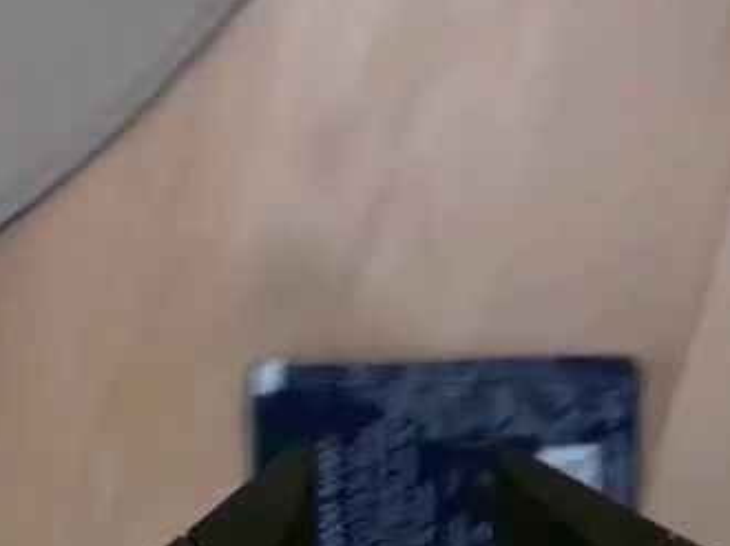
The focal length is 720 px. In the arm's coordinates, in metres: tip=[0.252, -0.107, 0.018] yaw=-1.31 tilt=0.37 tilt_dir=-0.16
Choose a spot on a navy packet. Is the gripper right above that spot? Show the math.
Navy packet: at (445, 465)
Spot straight below the gripper: (374, 460)
Error right in the picture ~ 0.014 m
Error up in the picture ~ -0.002 m
Picture right, in the arm's axes = (cos(yaw), sin(yaw)) = (cos(-1.31), sin(-1.31)) = (0.258, -0.966)
Picture up, in the arm's axes = (-sin(yaw), cos(yaw)) = (0.966, 0.258)
Move = error right * picture right + error up * picture up = 0.014 * (0.258, -0.966) + (-0.002) * (0.966, 0.258) = (0.002, -0.014) m
New position = tip + move = (0.252, -0.107) + (0.002, -0.014) = (0.254, -0.121) m
Length of the move = sqrt(0.002**2 + (-0.014)**2) = 0.014 m
Lined up (within 0.02 m)? 0.014 < 0.02, so yes
